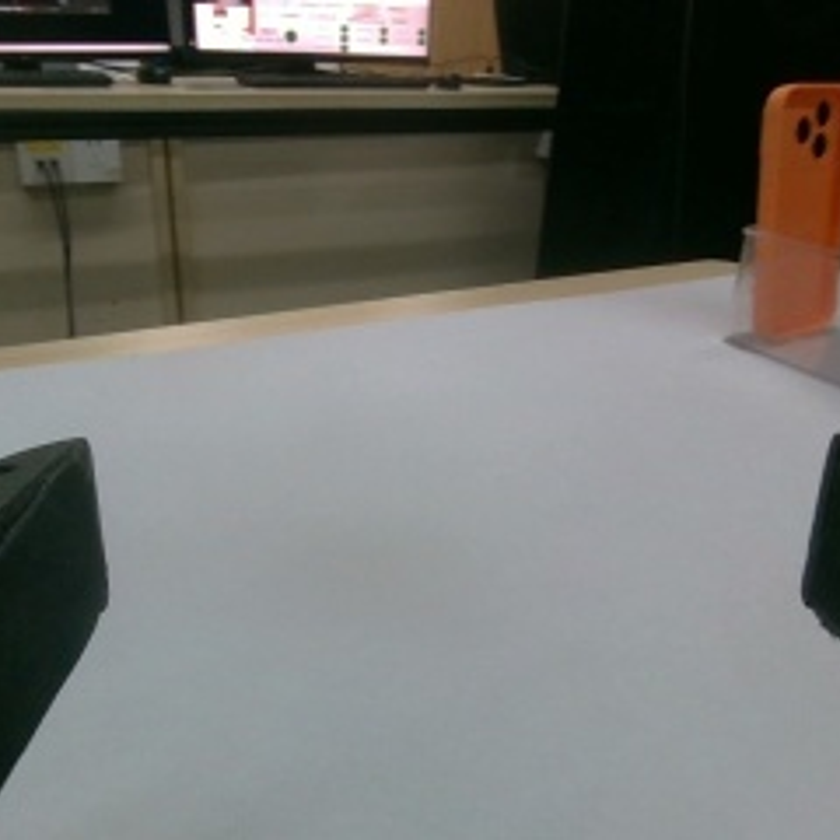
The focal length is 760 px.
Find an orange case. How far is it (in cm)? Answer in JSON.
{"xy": [806, 141], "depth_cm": 45.3}
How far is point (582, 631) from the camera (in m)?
0.242
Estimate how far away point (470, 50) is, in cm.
194.4
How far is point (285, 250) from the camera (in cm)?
162.6
